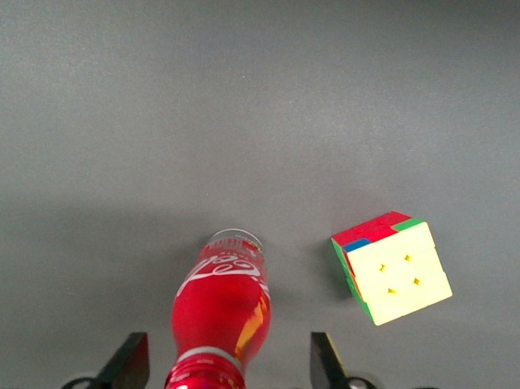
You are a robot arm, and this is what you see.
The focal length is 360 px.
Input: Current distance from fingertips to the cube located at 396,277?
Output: 14.0 centimeters
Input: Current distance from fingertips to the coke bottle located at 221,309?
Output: 1.5 centimeters
